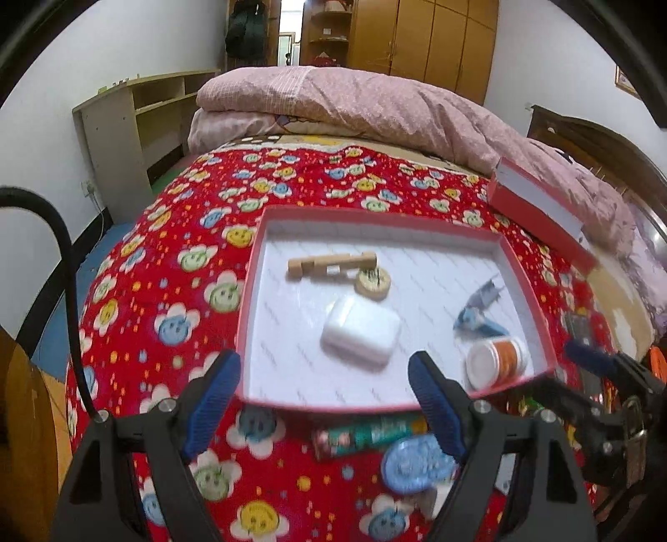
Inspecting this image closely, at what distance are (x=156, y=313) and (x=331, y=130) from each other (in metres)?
0.63

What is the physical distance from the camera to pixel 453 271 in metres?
0.25

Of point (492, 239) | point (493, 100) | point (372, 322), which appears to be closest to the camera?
point (372, 322)

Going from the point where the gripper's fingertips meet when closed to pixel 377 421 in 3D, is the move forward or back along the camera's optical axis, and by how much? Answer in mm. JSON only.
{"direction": "forward", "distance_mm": 22}

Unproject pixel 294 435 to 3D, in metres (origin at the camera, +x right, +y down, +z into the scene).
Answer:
(-0.019, 0.102, 0.152)

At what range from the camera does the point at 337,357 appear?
0.18 meters

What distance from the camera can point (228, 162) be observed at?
1.384 feet

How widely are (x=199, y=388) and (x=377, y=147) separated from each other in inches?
26.47

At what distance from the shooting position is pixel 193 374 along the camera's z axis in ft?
0.54

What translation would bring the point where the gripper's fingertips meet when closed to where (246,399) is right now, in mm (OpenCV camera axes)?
(-43, 31, 1)

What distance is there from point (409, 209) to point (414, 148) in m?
0.44

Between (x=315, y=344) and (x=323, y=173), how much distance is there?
0.959 feet

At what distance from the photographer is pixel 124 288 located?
19.8 cm

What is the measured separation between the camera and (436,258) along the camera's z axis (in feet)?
0.84

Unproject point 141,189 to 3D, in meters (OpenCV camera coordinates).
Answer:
(-0.894, -0.474, 0.970)

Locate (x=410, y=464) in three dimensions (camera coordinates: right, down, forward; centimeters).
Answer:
(6.0, 12.1, 13.3)

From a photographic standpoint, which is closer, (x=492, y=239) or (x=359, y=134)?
(x=492, y=239)

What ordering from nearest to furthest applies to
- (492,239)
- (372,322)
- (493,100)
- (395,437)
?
(395,437) < (372,322) < (492,239) < (493,100)

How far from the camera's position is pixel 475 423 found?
6.3 centimetres

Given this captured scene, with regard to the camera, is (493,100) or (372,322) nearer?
(372,322)

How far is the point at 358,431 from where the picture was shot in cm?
14.8

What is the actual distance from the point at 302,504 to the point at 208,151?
0.81m

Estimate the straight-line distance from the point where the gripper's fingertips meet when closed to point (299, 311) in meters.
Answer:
0.08

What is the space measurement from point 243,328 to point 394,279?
0.14 meters

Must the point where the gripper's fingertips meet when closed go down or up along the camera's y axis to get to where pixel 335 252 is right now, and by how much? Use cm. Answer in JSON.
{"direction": "up", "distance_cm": 6.6}

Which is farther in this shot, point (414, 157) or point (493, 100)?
point (493, 100)

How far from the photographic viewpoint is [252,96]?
53.5cm
